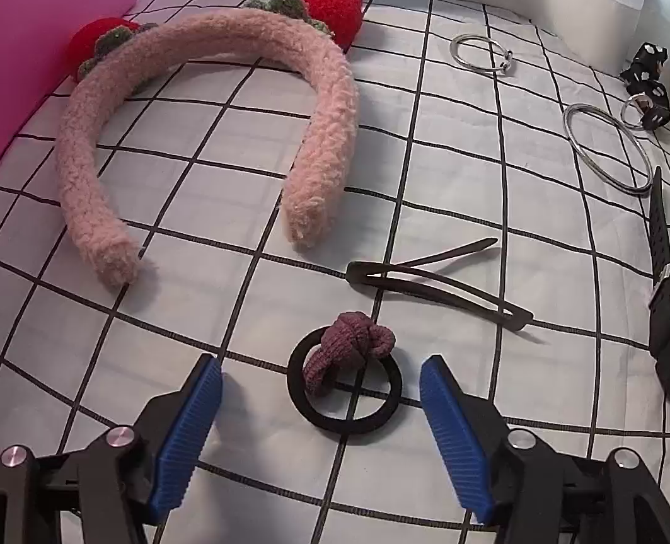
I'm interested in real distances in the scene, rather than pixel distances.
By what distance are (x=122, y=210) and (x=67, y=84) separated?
0.143 meters

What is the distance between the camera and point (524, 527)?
0.051 m

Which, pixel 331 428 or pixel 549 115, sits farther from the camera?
pixel 549 115

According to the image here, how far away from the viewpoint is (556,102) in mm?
202

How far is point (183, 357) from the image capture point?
0.409ft

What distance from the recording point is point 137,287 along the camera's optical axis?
135 mm

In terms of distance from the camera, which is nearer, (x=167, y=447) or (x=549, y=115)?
(x=167, y=447)

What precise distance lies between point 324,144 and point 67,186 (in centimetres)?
10.7

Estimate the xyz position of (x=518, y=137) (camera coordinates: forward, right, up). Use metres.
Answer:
(0.182, 0.098, 0.071)

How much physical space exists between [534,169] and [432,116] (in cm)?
5.9

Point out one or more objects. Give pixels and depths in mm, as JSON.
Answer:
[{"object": "flat black snap clip", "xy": [435, 283], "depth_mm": 141}, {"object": "fluffy pink headband", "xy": [329, 110], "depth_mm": 147}, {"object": "mauve knitted knot", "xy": [355, 340], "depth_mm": 115}]

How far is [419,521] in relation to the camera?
0.103m

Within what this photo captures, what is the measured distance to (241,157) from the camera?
0.545 feet

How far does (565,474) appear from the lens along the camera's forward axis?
67 mm

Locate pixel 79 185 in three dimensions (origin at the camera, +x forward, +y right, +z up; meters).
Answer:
(0.130, -0.104, 0.035)

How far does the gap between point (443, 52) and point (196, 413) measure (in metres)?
0.243

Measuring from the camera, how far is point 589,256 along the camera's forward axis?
15.0 centimetres

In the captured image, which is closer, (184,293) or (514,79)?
(184,293)
